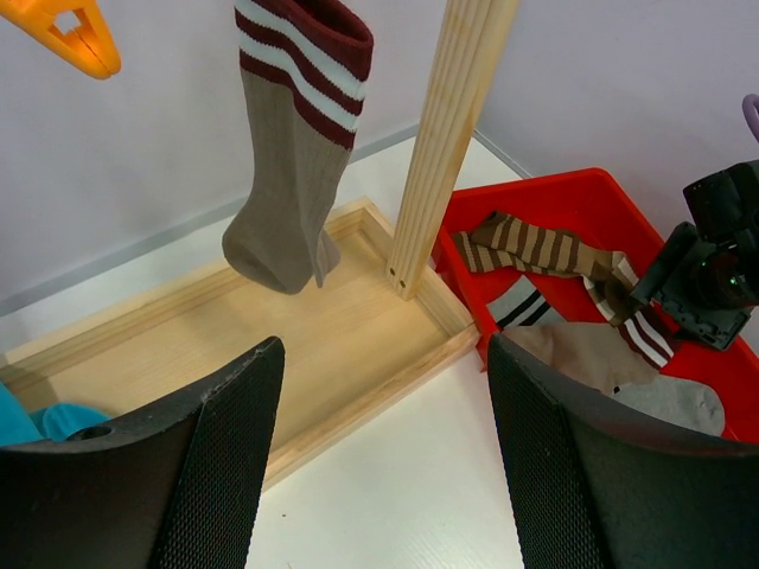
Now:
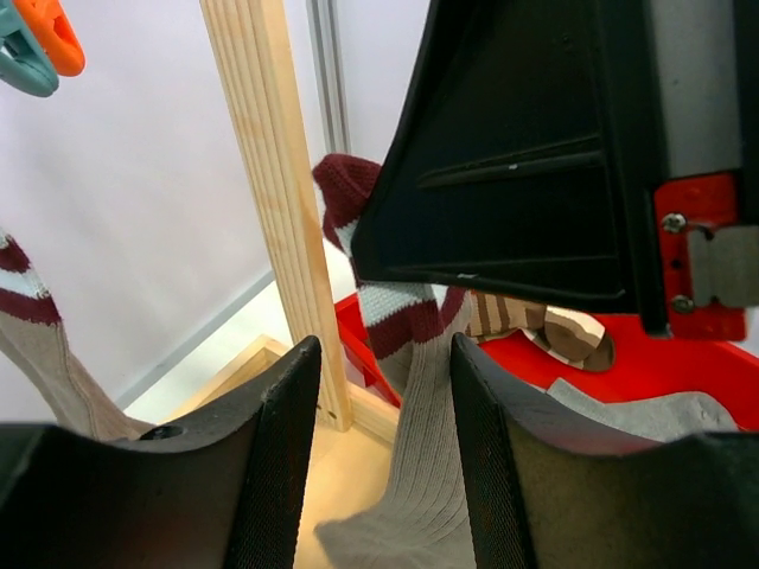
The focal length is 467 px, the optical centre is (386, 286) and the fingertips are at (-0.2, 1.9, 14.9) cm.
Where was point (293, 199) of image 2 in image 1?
[466, 101]
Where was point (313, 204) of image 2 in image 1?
[478, 115]
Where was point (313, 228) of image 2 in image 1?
[468, 131]
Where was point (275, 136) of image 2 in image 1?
[478, 44]
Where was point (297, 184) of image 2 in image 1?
[475, 92]
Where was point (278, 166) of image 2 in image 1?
[467, 68]
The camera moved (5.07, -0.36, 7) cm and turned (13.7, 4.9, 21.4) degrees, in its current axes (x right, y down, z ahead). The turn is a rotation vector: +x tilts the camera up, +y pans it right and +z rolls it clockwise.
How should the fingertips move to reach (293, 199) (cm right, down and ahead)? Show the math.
In image 1: (466, 101)
Lens distortion: small
Without the rotation = (466, 101) rotated by (-13.7, -4.9, -21.4) degrees = (374, 212)
Parallax in x = 374 - 293 = 81 px
Pixels from centre = 374 - 386 = -12 px
Depth = (focal length * move right - pixels from centre * move ahead) / parallax = (467 * 5.07 - (-12) * 7) / 81 = (2367.69 - (-84)) / 81 = 2451.69 / 81 = 30.3 cm
Right of the camera = (x - centre x) * depth / focal length = (293 - 386) * 30.3 / 467 = -6.0 cm
Down from the camera = (y - centre y) * depth / focal length = (199 - 286) * 30.3 / 467 = -5.6 cm
Offset = (right, down, depth) - fingertips = (-6.0, -5.6, 30.3) - (-0.2, 1.9, 14.9) = (-5.8, -7.5, 15.4) cm
Would closing now pinch that exact spot? no
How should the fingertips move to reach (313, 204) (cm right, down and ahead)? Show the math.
In image 1: (478, 115)
Lens distortion: small
Without the rotation = (478, 115) rotated by (-13.7, -4.9, -21.4) degrees = (390, 219)
Parallax in x = 390 - 313 = 77 px
Pixels from centre = 390 - 386 = 4 px
Depth = (focal length * move right - pixels from centre * move ahead) / parallax = (467 * 5.07 - 4 * 7) / 77 = (2367.69 - 28) / 77 = 2339.69 / 77 = 30.4 cm
Right of the camera = (x - centre x) * depth / focal length = (313 - 386) * 30.4 / 467 = -4.8 cm
Down from the camera = (y - centre y) * depth / focal length = (204 - 286) * 30.4 / 467 = -5.3 cm
Offset = (right, down, depth) - fingertips = (-4.8, -5.3, 30.4) - (-0.2, 1.9, 14.9) = (-4.6, -7.2, 15.5) cm
Would closing now pinch that exact spot? no
